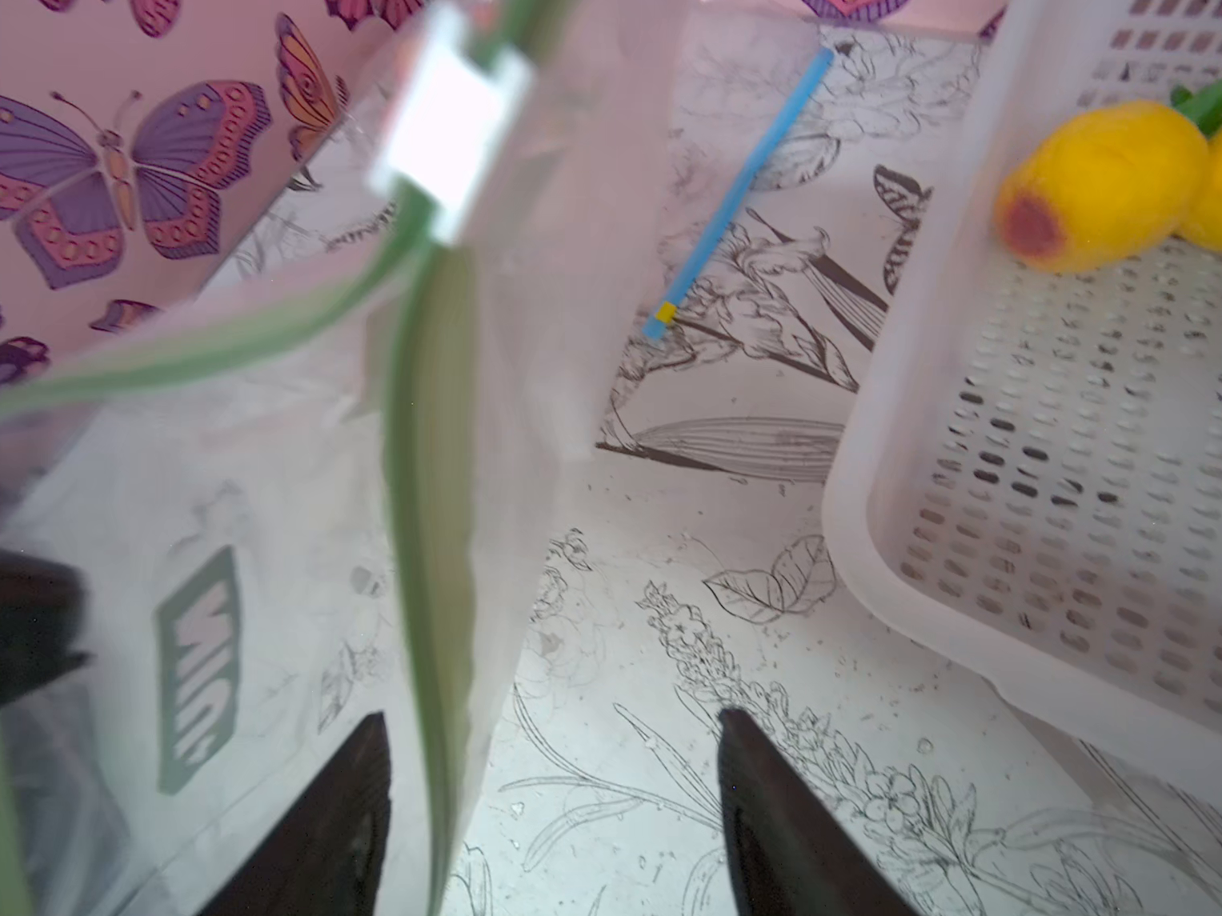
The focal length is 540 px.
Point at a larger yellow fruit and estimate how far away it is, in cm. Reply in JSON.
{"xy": [1095, 198], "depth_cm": 25.0}
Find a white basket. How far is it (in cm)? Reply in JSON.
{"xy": [1085, 468], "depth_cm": 26.3}
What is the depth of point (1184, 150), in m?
0.241
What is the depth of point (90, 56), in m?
0.442
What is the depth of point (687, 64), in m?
0.449
